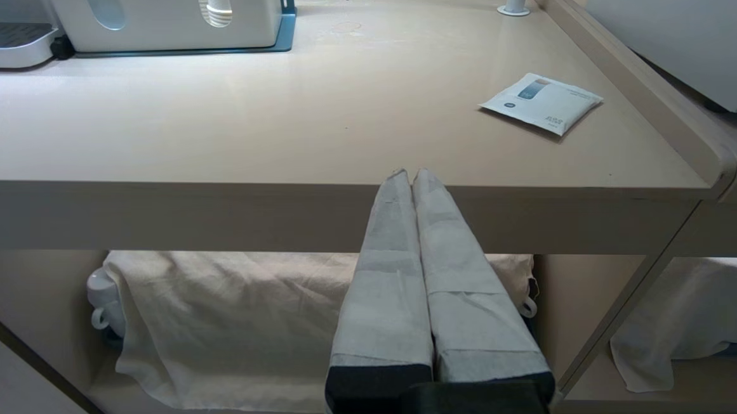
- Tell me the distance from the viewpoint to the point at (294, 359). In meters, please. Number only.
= 0.731
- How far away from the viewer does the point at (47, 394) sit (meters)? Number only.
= 0.701
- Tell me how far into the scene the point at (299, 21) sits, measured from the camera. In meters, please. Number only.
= 0.689
